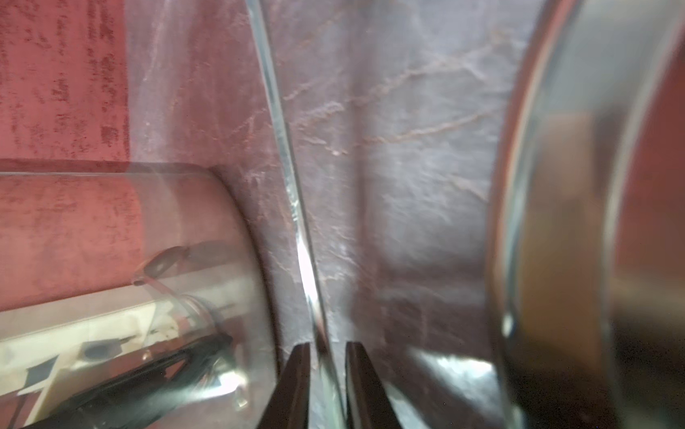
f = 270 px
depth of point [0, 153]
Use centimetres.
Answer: 46.8
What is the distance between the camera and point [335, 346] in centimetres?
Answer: 11.8
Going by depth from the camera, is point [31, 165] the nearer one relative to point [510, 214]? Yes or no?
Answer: no
